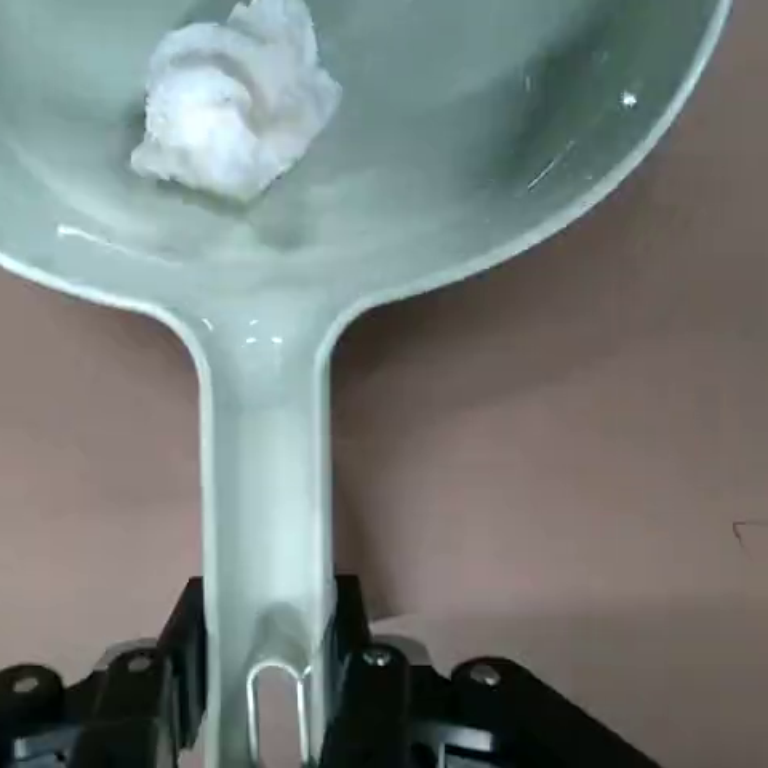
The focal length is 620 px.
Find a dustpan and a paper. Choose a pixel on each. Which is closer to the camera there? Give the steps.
Dustpan: at (264, 384), depth: about 15.0 cm
Paper: at (236, 101), depth: about 18.8 cm
Compare the depths: 15.0 < 18.8
Closer: dustpan
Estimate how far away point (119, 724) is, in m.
0.086
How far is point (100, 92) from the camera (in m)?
0.195
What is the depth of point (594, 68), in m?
0.166
